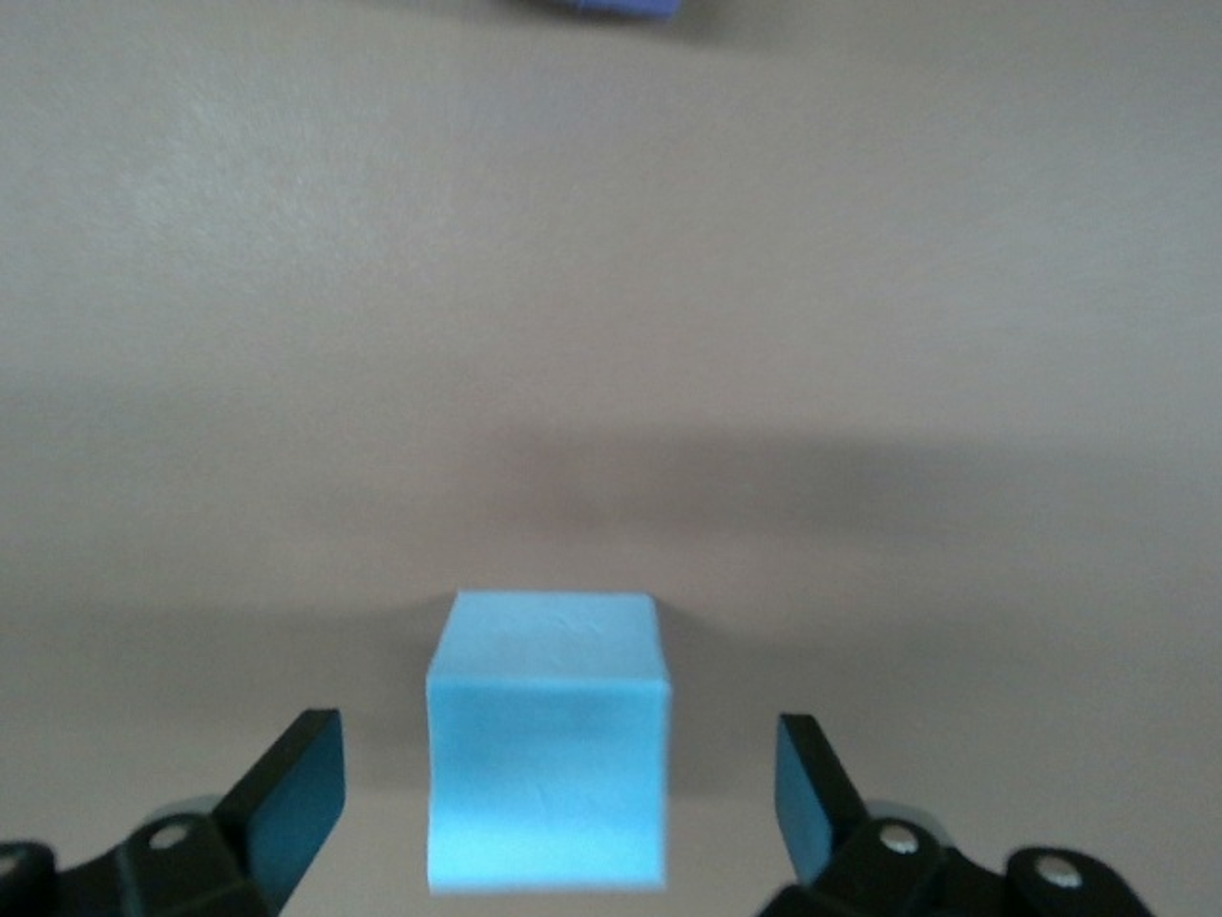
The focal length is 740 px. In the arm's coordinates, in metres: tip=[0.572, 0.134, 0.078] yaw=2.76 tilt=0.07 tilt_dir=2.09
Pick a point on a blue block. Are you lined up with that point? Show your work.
Blue block: at (548, 686)
Where the gripper would land: (567, 687)
Gap right in the picture ~ -0.004 m
Gap up in the picture ~ 0.000 m
Picture right, in the arm's axes = (cos(yaw), sin(yaw)) = (cos(2.76), sin(2.76)) = (-0.928, 0.372)
Picture up, in the arm's axes = (-sin(yaw), cos(yaw)) = (-0.372, -0.928)
Move = gap right * picture right + gap up * picture up = -0.004 * (-0.928, 0.372) + 0.000 * (-0.372, -0.928) = (0.004, -0.001) m
New position = tip + move = (0.572, 0.134) + (0.004, -0.001) = (0.576, 0.133) m
Distance to move = sqrt(0.004**2 + (-0.001)**2) = 0.004 m
Lined up (within 0.02 m)? 0.004 < 0.02, so yes
